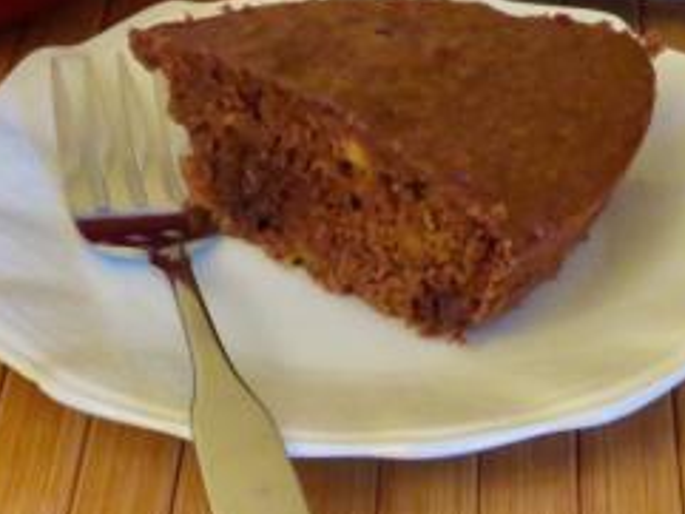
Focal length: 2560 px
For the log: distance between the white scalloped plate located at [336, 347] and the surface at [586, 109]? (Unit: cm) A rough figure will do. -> 7
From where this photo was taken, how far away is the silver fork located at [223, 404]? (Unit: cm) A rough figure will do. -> 49
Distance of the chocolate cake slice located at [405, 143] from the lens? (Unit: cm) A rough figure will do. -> 50
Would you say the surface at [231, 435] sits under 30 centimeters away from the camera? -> No
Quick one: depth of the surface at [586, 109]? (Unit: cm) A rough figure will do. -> 52
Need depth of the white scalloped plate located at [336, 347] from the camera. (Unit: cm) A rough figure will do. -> 51
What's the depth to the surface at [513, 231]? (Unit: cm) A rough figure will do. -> 49
